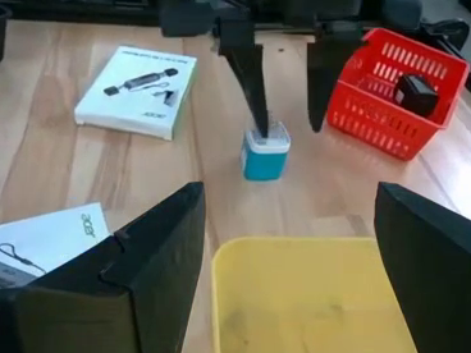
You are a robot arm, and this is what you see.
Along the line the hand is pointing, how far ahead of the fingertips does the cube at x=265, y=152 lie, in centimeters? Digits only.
19.8
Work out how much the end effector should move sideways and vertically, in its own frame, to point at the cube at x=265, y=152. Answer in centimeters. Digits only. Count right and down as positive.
(-0.5, 7.1)
